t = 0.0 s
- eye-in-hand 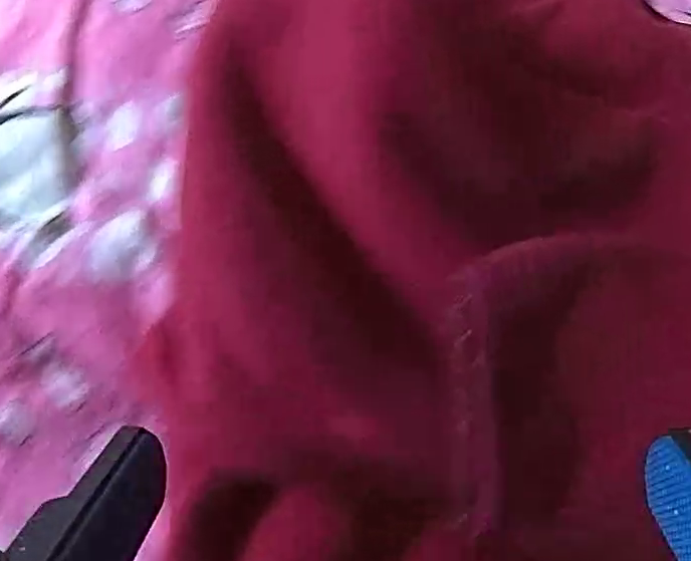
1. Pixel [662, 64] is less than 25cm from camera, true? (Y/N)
Y
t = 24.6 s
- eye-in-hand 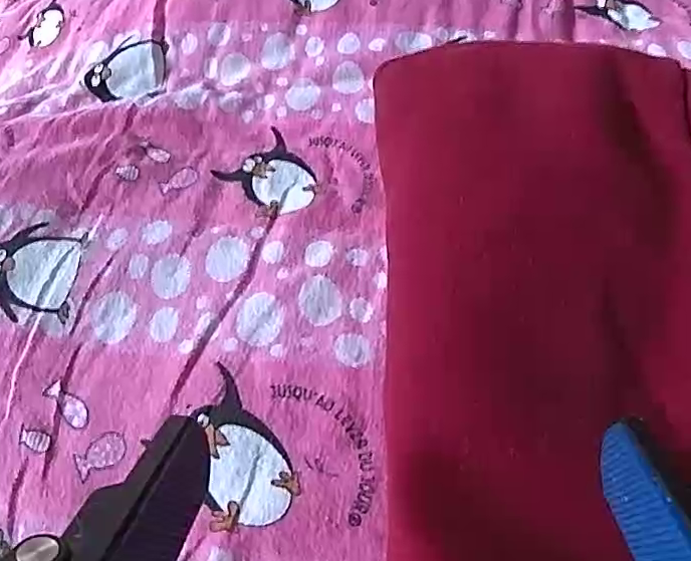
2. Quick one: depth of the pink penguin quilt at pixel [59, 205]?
From the viewpoint of this photo, the pink penguin quilt at pixel [59, 205] is 26.7cm away.
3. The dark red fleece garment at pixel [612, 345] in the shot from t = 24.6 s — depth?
The dark red fleece garment at pixel [612, 345] in the shot from t = 24.6 s is at a depth of 14.7cm.
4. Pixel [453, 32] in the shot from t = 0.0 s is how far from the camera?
The estimated depth of pixel [453, 32] in the shot from t = 0.0 s from the camera is 15.0cm.
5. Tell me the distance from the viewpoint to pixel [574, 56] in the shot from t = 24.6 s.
Measured from the camera, pixel [574, 56] in the shot from t = 24.6 s is 21.7cm away.
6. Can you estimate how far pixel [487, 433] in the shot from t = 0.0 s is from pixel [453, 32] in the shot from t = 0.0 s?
A straight line from pixel [453, 32] in the shot from t = 0.0 s to pixel [487, 433] in the shot from t = 0.0 s would be 10.1cm long.
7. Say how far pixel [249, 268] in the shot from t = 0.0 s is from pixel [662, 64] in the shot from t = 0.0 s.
distance from pixel [249, 268] in the shot from t = 0.0 s to pixel [662, 64] in the shot from t = 0.0 s is roughly 15.5cm
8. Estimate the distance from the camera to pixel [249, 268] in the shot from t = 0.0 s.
Seen from the camera, pixel [249, 268] in the shot from t = 0.0 s lies at a depth of 15.0cm.
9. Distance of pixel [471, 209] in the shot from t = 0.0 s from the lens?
The range from the camera to pixel [471, 209] in the shot from t = 0.0 s is 15.1cm.
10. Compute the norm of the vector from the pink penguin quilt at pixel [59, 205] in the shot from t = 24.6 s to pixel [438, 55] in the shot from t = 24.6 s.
The vector from the pink penguin quilt at pixel [59, 205] in the shot from t = 24.6 s to pixel [438, 55] in the shot from t = 24.6 s has a length of 18.3cm.
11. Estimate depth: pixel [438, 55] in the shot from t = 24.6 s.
The camera depth at pixel [438, 55] in the shot from t = 24.6 s is 24.1cm.
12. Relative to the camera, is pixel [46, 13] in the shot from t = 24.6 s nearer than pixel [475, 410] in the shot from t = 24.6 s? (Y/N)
N
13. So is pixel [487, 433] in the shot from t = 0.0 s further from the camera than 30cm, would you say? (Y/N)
N
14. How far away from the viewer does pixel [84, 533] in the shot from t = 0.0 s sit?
The range from the camera to pixel [84, 533] in the shot from t = 0.0 s is 8.3cm.
